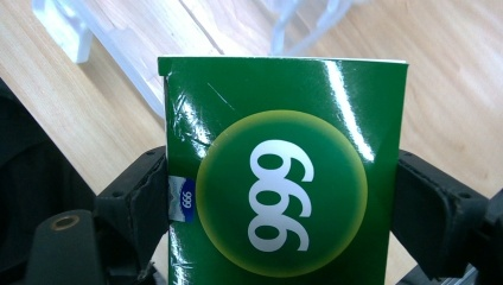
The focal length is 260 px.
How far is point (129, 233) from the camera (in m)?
0.07
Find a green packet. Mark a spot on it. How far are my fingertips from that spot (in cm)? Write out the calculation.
Where the fingertips would meet: at (271, 162), depth: about 11.2 cm
Green packet: at (284, 124), depth: about 8.1 cm
Ahead = object depth - fingertip depth = 8.1 - 11.2 = -3.1 cm
Right of the fingertips: about 0.2 cm
Down from the fingertips: about -1.4 cm
Total distance = sqrt(ahead^2 + right^2 + down^2) = sqrt((-3.1)^2 + 0.2^2 + (-1.4)^2) = 3.4 cm
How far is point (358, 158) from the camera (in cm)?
8.1
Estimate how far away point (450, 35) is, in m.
0.30
